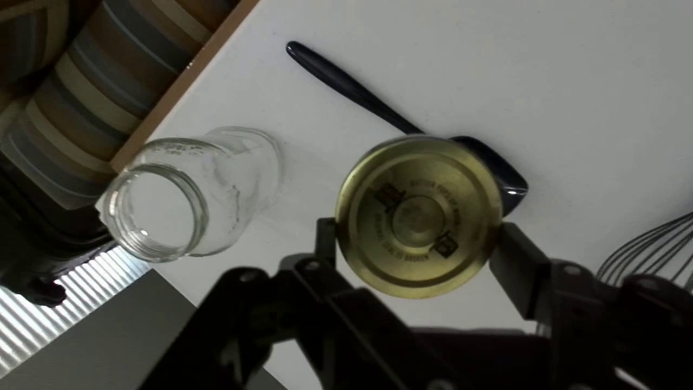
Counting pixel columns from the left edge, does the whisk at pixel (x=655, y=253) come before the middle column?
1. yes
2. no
2
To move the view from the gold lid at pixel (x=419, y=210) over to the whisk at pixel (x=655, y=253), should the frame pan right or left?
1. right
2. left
1
